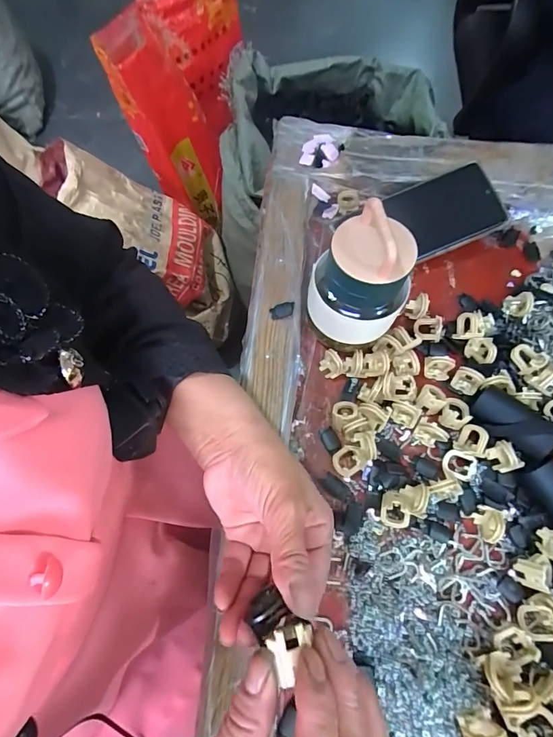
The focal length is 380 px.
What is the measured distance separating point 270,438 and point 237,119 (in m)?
0.643

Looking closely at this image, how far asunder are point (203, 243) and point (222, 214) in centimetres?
9.2

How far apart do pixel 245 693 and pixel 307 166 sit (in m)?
0.448

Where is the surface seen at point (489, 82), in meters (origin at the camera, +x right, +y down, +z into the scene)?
(0.320, -0.432, 0.587)

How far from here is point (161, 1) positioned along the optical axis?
2.369 ft

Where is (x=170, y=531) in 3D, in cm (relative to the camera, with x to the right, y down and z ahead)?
(-9.0, 13.7, 32.3)

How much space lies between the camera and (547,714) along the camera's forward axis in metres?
0.247

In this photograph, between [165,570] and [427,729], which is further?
[165,570]

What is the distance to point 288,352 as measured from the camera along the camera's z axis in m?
0.343

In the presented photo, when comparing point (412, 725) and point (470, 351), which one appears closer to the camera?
point (412, 725)

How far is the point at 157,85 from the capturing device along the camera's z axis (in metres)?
0.660

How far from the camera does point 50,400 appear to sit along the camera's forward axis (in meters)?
0.165

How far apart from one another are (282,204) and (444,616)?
1.269 ft

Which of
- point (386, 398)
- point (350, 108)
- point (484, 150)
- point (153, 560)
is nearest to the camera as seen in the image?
point (153, 560)

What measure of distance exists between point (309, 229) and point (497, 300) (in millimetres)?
201

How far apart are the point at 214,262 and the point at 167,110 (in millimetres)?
304

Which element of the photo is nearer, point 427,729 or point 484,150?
point 427,729

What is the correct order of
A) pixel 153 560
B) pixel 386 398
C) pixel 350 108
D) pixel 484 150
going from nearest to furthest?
pixel 153 560
pixel 386 398
pixel 484 150
pixel 350 108

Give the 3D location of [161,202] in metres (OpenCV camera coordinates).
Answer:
(-0.244, -0.352, 0.802)

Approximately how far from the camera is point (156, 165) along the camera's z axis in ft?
2.673

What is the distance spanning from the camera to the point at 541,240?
1.359 feet

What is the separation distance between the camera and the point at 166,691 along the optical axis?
0.339 meters

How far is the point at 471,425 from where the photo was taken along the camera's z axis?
32.3 cm
